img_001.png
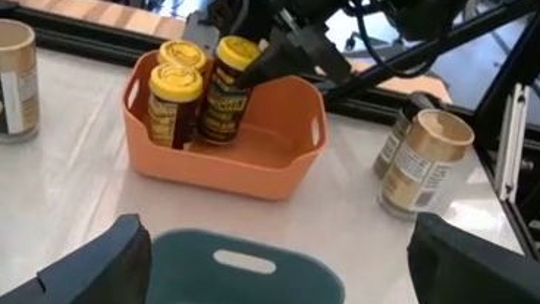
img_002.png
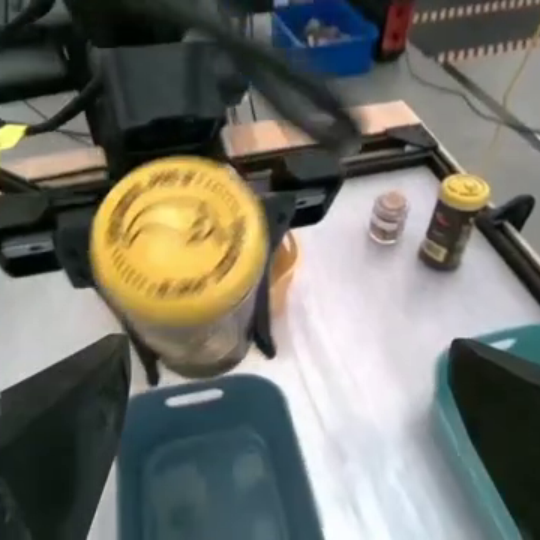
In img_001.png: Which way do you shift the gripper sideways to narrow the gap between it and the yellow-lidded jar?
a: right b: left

b

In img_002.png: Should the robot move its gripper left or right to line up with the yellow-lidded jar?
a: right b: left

b

